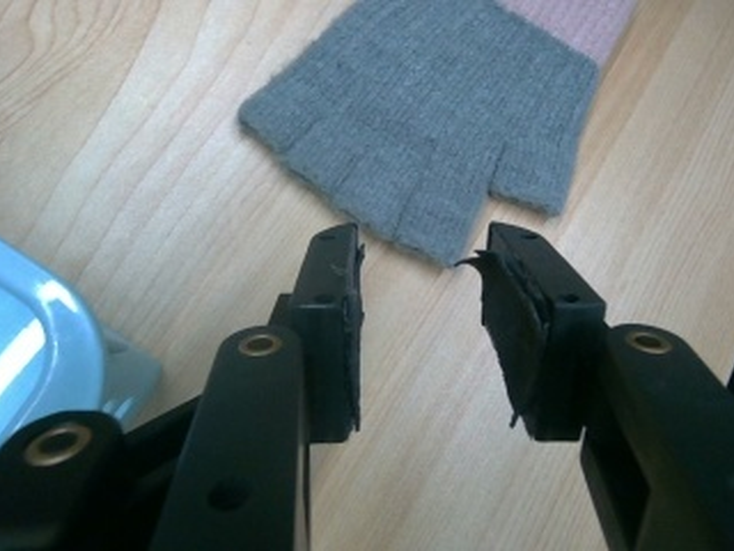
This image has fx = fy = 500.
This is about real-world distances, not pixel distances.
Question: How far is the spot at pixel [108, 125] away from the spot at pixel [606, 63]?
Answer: The distance is about 0.196 metres.

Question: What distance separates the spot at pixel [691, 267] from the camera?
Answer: It's roughly 0.187 metres from the lens.

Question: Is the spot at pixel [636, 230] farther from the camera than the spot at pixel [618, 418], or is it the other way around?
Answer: That's the spot at pixel [636, 230].

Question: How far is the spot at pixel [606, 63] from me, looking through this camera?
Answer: The spot at pixel [606, 63] sits about 0.206 metres away.

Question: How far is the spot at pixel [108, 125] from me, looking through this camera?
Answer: 0.170 metres, roughly.

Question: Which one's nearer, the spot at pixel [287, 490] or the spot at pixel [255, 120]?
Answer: The spot at pixel [287, 490] is closer to the camera.

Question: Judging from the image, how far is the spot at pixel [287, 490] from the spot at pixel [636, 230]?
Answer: 0.181 metres or so.

